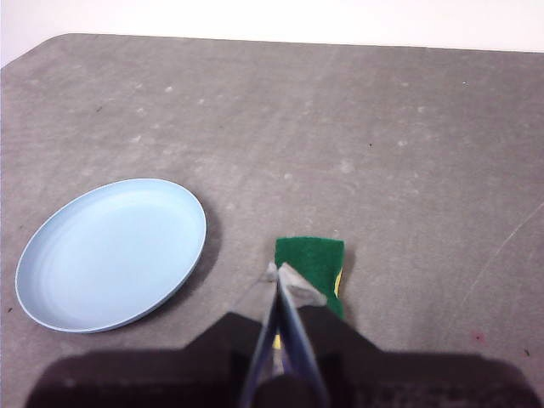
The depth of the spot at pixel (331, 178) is 480mm.
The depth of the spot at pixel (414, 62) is 651mm.
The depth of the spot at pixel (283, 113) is 589mm.
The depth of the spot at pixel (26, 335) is 374mm.
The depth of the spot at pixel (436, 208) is 427mm.
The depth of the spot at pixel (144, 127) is 601mm.
